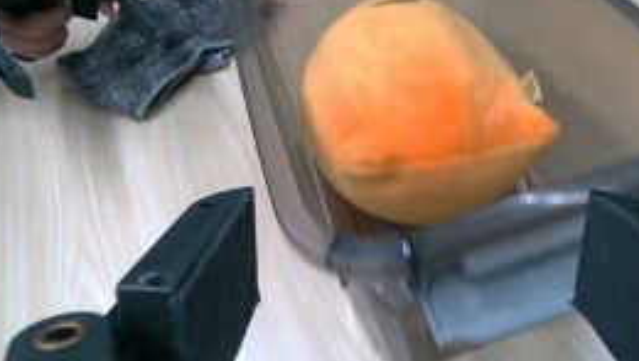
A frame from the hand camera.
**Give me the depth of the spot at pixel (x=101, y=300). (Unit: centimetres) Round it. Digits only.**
33

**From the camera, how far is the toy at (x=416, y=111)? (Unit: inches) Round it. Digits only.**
9

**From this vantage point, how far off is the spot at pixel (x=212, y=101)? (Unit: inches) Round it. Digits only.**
17

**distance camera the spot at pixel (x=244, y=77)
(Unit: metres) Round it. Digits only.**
0.23

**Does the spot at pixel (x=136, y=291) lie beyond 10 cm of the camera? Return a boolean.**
False

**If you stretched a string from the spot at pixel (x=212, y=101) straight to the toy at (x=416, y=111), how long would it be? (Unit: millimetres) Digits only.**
242

